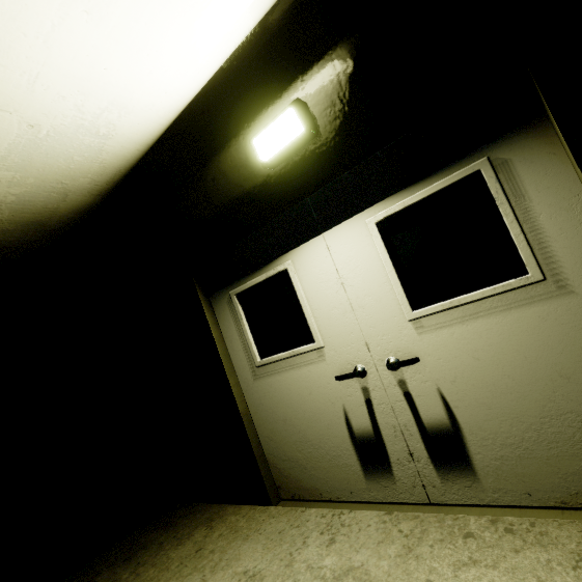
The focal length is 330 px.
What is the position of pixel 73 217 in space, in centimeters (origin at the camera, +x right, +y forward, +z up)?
(-237, 357, 80)

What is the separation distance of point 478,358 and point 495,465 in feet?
2.32

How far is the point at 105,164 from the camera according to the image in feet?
9.63

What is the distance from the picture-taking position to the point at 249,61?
243 cm

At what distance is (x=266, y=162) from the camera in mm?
2573

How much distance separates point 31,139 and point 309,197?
209cm

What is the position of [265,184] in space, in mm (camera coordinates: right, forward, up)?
(-218, 2756, 894)

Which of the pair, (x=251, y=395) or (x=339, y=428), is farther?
(x=251, y=395)

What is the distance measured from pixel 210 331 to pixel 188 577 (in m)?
1.99

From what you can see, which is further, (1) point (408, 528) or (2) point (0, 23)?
(1) point (408, 528)

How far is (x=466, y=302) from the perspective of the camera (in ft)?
6.98

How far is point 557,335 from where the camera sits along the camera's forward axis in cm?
191

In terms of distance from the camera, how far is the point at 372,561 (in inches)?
83.6

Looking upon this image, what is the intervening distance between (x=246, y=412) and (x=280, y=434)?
41 cm

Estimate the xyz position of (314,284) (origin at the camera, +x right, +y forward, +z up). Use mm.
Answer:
(196, 2755, 54)

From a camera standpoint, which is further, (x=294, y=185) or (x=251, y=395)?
(x=251, y=395)

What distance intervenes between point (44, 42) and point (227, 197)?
1541mm

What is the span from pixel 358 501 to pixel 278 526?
719 millimetres

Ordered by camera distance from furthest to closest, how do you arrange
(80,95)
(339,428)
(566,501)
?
(339,428), (80,95), (566,501)

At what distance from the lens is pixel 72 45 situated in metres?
1.85

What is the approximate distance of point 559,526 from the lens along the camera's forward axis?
1.89 m

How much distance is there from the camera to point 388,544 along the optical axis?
2218mm

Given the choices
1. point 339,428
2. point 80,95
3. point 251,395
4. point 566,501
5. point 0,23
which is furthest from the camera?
point 251,395
